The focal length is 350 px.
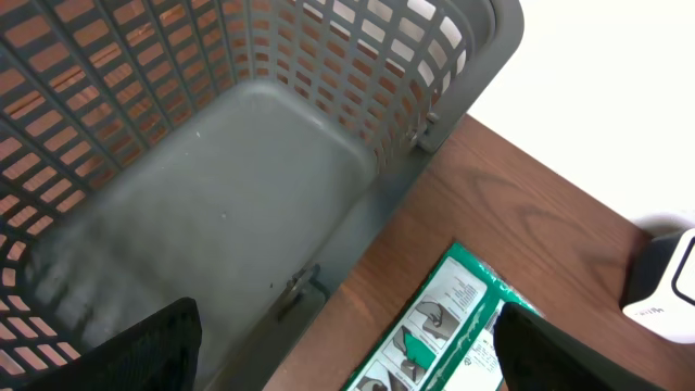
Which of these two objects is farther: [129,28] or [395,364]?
[395,364]

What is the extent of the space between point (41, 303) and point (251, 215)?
0.227 metres

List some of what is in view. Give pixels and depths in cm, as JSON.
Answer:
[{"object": "grey basket", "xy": [272, 163], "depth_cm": 46.4}]

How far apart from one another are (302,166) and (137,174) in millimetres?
200

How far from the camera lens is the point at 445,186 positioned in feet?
1.647

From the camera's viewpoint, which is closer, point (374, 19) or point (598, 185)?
point (374, 19)

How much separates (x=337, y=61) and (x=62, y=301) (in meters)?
0.388

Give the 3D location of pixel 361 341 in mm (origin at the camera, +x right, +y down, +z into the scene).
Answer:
(12, 165, 399)

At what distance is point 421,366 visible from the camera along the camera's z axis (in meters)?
0.386

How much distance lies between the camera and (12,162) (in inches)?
11.37

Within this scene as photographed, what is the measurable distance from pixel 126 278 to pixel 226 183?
0.152 meters

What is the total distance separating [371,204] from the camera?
0.622ft

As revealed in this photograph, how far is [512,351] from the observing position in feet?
0.281

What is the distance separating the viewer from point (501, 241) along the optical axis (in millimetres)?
480

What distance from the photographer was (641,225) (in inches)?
20.64

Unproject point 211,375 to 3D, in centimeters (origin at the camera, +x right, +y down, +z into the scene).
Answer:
(-14.0, 18.0, 35.2)

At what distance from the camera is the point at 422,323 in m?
0.405
